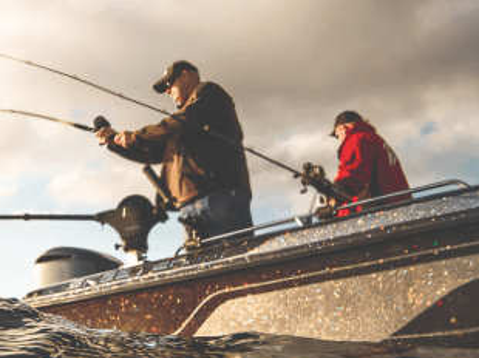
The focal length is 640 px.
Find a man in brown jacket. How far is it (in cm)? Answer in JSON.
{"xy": [195, 151], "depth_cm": 369.2}
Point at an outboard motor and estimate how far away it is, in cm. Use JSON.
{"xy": [70, 266], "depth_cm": 444.5}
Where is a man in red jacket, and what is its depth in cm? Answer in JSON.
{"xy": [366, 162], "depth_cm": 374.1}
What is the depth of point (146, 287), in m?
3.456
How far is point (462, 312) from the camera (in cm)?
282.2
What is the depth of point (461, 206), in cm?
284.4
